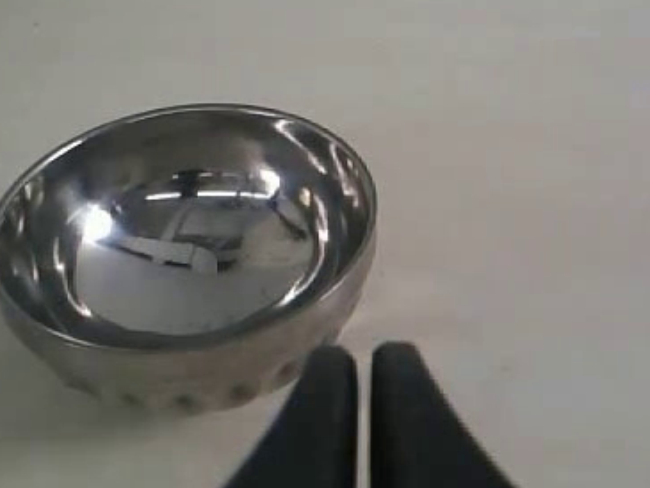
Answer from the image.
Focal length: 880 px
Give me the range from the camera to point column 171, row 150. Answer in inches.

Around 14.4 in

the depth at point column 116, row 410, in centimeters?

Around 33.7 cm

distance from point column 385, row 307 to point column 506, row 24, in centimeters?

Around 27.0 cm

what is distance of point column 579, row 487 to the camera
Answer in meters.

Around 0.304 m

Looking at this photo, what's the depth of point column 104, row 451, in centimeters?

Around 32.4 cm

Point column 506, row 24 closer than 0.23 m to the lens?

No

